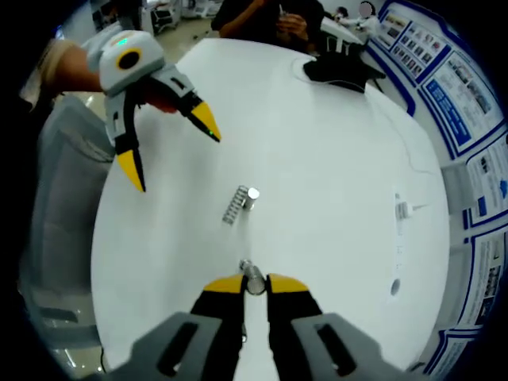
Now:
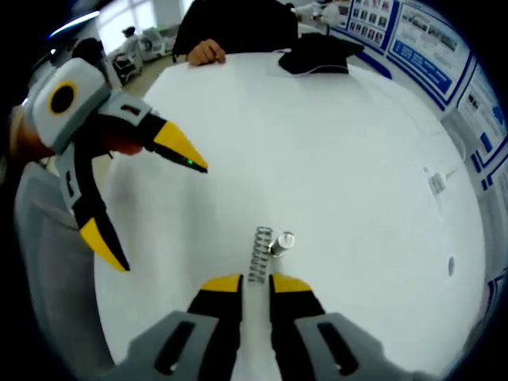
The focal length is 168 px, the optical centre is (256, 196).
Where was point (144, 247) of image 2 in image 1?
[155, 182]
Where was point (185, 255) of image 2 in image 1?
[185, 194]
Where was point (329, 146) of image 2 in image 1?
[314, 148]
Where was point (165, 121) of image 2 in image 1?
[202, 101]
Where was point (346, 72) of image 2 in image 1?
[362, 92]
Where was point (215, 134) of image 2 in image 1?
[231, 113]
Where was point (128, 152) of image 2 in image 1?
[162, 109]
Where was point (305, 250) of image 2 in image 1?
[269, 214]
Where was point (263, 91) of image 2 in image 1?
[280, 89]
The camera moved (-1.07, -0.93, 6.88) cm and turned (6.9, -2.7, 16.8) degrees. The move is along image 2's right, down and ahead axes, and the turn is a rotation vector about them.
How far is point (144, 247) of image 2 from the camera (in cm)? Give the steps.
In image 1: (155, 182)
Lens distortion: too large to triangulate
Estimated depth ≈ 14.9 cm
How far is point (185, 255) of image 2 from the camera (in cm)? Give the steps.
In image 1: (185, 194)
Lens distortion: too large to triangulate
Estimated depth ≈ 14.8 cm
